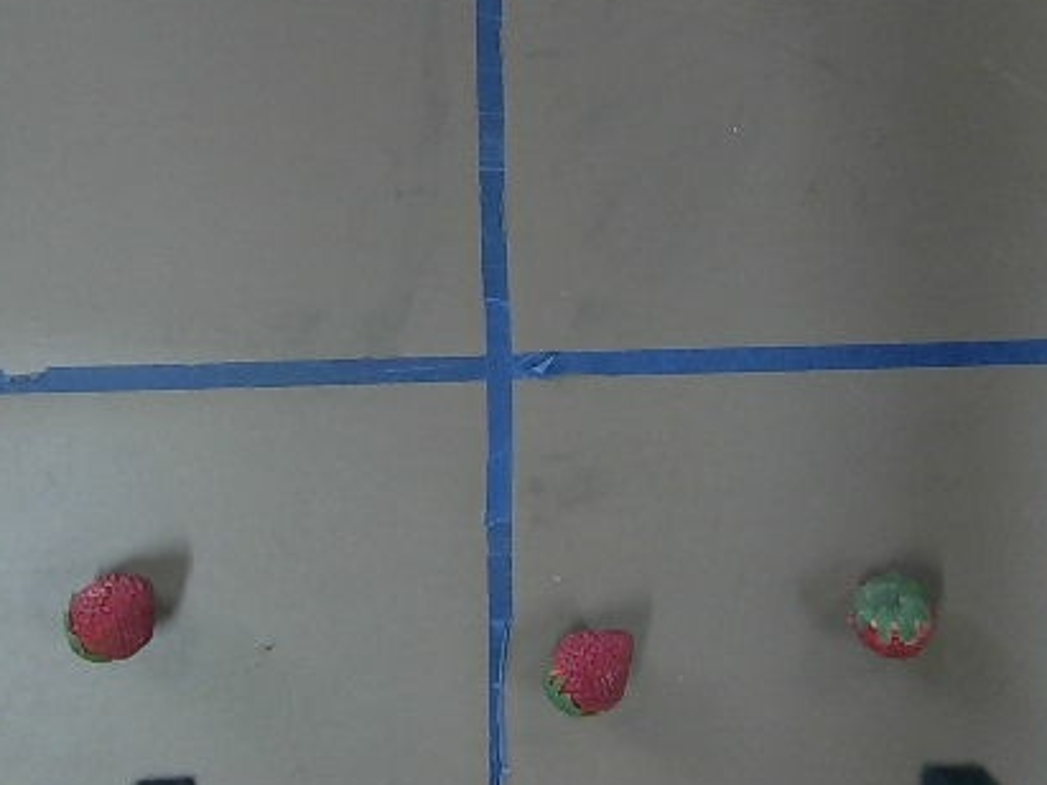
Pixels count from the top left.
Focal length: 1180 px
[INFO] breadth of the strawberry @ 587,681: 3.0 centimetres
